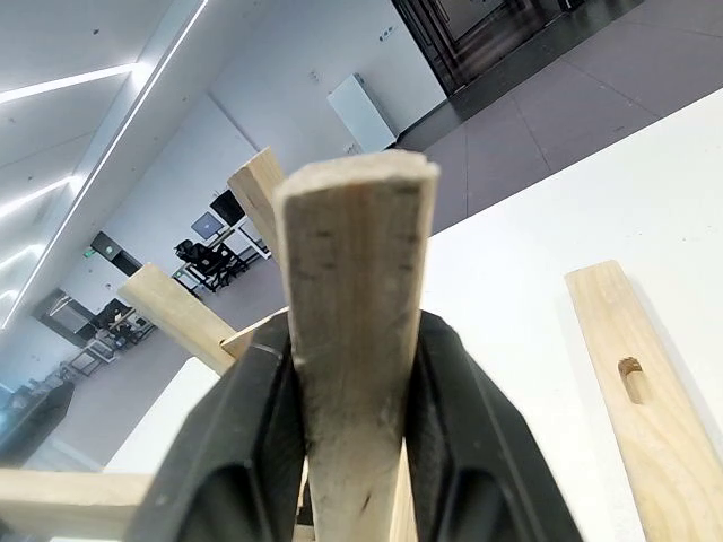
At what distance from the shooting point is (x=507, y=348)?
0.274m

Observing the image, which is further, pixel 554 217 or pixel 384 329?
pixel 554 217

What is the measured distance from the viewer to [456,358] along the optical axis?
0.067m

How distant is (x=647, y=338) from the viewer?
207 mm

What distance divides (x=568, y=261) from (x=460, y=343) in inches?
11.27

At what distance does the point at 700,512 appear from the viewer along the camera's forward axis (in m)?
0.137

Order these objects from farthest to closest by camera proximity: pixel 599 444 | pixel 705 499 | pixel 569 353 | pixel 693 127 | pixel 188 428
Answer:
pixel 693 127 → pixel 569 353 → pixel 599 444 → pixel 705 499 → pixel 188 428

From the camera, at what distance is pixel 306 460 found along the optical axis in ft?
0.262

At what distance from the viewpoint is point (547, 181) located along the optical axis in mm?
426

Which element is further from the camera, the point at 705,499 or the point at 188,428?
the point at 705,499

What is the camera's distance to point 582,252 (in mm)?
302

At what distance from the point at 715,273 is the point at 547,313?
10.1 centimetres

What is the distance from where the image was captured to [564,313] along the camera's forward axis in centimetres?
26.5

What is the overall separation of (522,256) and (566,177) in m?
0.136

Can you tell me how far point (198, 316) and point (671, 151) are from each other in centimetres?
45.2

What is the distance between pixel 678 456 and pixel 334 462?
175mm

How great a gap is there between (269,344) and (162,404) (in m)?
0.839

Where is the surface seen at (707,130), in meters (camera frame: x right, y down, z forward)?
(0.321, -0.149, 0.309)

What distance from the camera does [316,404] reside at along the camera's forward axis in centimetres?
7.1

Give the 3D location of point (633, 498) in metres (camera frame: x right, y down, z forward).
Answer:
(0.128, 0.097, 0.158)

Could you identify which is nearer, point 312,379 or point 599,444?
point 312,379

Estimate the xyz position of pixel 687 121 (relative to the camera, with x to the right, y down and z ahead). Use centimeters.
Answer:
(32.7, -17.0, 33.7)

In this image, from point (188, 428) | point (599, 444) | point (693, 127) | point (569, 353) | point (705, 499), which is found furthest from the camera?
point (693, 127)
